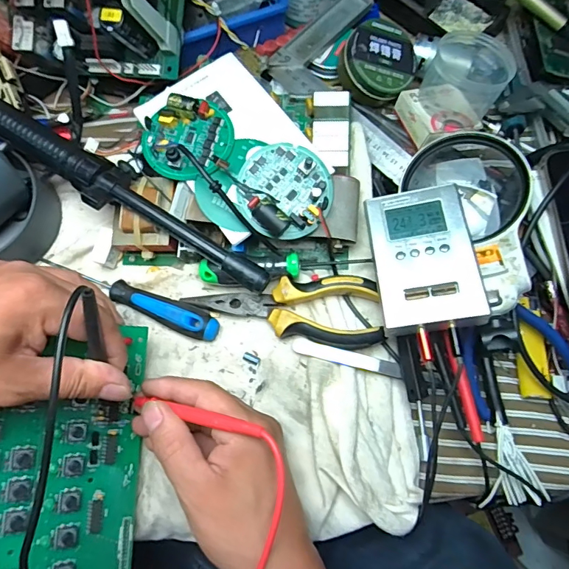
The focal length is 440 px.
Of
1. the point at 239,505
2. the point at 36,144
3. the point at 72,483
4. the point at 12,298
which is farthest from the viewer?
the point at 36,144

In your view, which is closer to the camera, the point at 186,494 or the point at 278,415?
the point at 186,494

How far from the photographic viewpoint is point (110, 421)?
12.05 inches

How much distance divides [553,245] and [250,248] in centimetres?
23.2

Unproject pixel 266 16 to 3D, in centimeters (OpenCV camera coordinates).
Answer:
(-1.6, -23.9, 38.9)

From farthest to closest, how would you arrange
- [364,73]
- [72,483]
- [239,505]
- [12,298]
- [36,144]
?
1. [364,73]
2. [36,144]
3. [72,483]
4. [239,505]
5. [12,298]

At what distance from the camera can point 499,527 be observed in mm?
779

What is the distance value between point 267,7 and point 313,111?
0.114m

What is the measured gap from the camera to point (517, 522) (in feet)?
2.597

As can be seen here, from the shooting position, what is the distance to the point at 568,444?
0.327m

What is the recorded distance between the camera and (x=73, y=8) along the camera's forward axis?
351mm

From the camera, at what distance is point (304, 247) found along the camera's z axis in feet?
1.188

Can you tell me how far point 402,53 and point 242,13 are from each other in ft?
0.483

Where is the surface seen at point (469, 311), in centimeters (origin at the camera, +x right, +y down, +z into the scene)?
(12.0, 1.7, 28.2)

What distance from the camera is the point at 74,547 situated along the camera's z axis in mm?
283

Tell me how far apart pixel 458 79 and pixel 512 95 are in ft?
0.164

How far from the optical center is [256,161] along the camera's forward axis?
33.0cm

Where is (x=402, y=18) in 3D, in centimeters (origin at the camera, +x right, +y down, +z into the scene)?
(11.9, -26.7, 43.9)

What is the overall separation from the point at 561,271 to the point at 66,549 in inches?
15.22

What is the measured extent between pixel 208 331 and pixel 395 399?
151 millimetres

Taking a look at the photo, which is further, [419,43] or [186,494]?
[419,43]

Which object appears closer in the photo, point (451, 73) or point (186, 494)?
point (186, 494)

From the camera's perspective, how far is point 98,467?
29.7 cm
